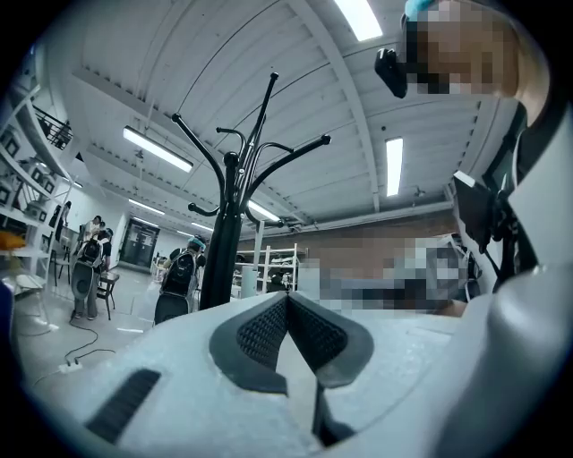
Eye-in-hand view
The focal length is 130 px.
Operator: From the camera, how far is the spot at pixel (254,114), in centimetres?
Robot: 133.6 cm
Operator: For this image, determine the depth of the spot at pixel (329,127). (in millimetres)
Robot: 1443 mm
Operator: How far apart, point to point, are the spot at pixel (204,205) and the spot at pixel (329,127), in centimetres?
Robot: 361.1 cm
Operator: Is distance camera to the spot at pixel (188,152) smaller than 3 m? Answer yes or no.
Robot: yes
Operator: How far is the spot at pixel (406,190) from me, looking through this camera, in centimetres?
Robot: 229.3 cm
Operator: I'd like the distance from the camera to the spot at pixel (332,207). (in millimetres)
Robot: 3351 mm
